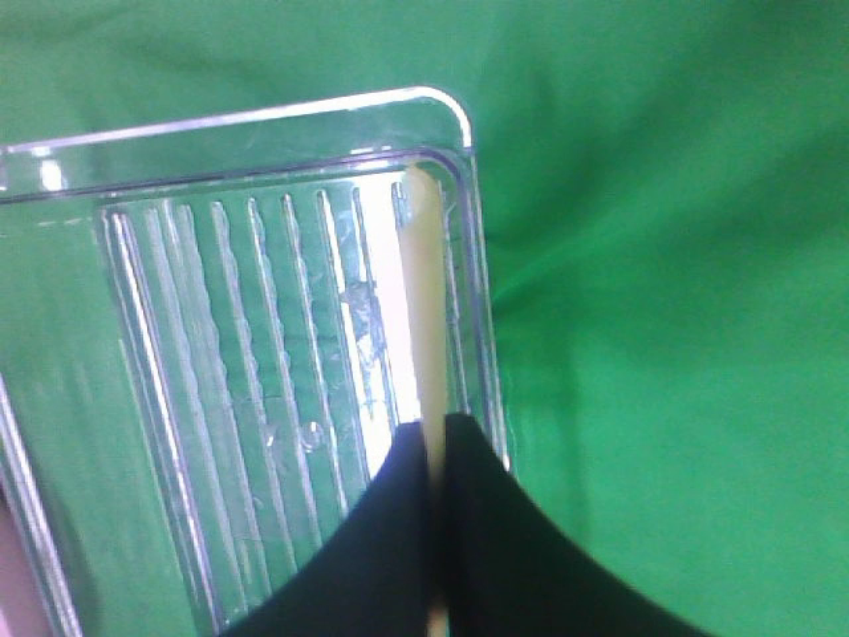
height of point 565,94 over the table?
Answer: 0.0 cm.
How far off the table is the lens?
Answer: 18.8 cm.
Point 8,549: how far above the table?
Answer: 2.4 cm.
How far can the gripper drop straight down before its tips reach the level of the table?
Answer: 8.2 cm.
